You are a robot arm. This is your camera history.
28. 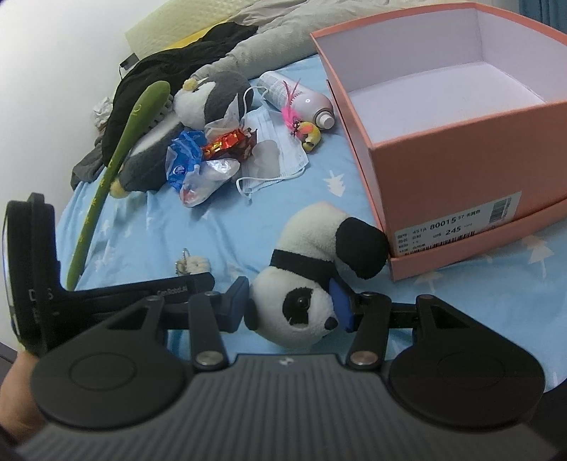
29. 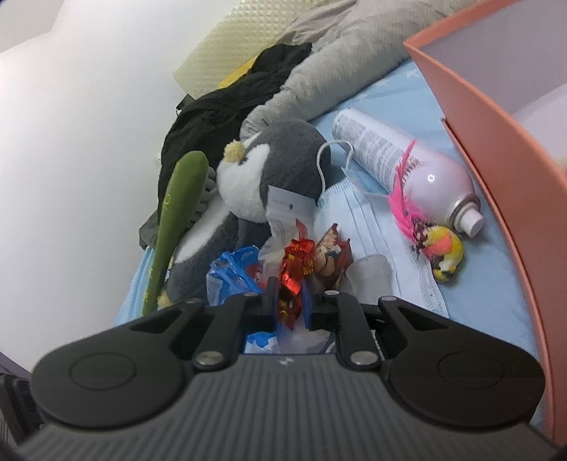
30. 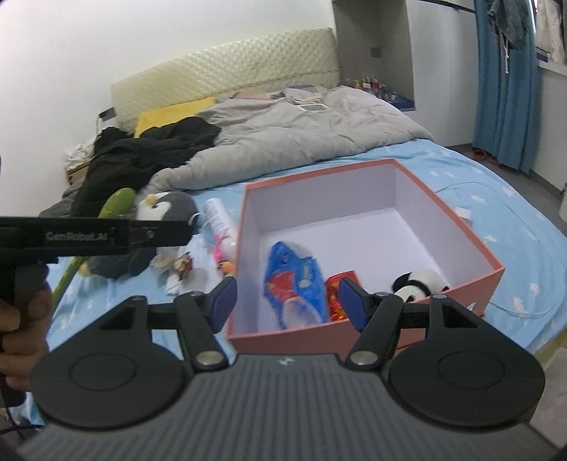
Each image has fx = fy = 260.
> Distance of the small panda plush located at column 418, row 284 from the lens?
The small panda plush located at column 418, row 284 is at a depth of 30.1 cm.
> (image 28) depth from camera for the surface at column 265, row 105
From the lens, the surface at column 265, row 105 is about 40.6 cm away.
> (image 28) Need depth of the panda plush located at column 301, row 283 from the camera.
Relative to the camera, the panda plush located at column 301, row 283 sits at a depth of 13.3 cm.
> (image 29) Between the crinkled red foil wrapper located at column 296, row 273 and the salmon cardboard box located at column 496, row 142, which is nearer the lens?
Depth-wise, of the salmon cardboard box located at column 496, row 142 and the crinkled red foil wrapper located at column 296, row 273, the nearer is the salmon cardboard box.
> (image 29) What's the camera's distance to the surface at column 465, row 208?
The estimated depth of the surface at column 465, row 208 from the camera is 14.8 cm.
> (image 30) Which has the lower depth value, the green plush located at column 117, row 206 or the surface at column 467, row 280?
The green plush located at column 117, row 206 and the surface at column 467, row 280 differ in depth, and the closer of them is the surface at column 467, row 280.
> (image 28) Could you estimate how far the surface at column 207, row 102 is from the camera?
Seen from the camera, the surface at column 207, row 102 lies at a depth of 39.4 cm.
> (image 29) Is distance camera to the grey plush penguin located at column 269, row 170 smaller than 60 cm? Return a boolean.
true
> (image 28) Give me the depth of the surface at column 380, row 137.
Seen from the camera, the surface at column 380, row 137 lies at a depth of 29.0 cm.
